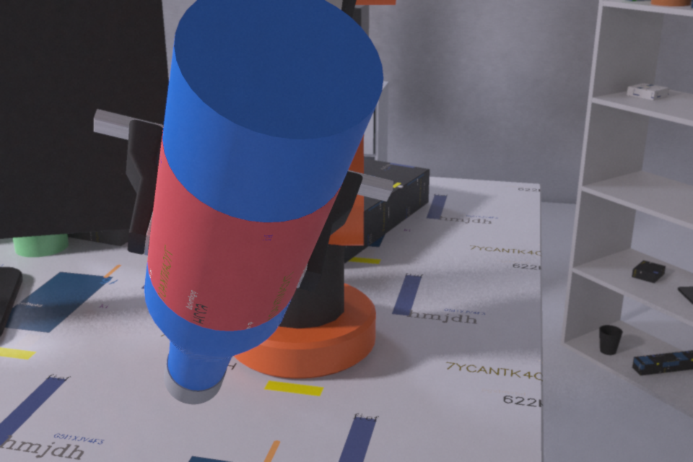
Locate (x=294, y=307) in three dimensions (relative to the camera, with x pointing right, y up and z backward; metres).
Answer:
(-0.044, -0.066, -0.682)

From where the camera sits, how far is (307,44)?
230 millimetres

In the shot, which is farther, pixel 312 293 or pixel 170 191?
pixel 312 293

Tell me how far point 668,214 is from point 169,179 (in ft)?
6.948

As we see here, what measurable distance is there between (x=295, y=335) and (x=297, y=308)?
2.3cm

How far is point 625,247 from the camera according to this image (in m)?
2.598

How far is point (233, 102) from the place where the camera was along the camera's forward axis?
0.211 meters

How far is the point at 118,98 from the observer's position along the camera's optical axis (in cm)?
74.6

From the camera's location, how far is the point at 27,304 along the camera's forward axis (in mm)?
808

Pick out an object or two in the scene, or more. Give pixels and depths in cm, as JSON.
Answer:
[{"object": "bottle", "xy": [249, 172], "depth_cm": 22.1}]

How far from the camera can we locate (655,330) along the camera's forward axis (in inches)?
105.43

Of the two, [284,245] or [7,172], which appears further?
[7,172]

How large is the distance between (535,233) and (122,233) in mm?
500

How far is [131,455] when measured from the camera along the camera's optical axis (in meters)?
0.585

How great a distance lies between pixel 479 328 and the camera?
0.761 m

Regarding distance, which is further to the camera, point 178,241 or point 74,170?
point 74,170

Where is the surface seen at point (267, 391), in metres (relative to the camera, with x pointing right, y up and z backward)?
(-0.066, -0.133, -0.662)

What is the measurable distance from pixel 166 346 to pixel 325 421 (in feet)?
0.617
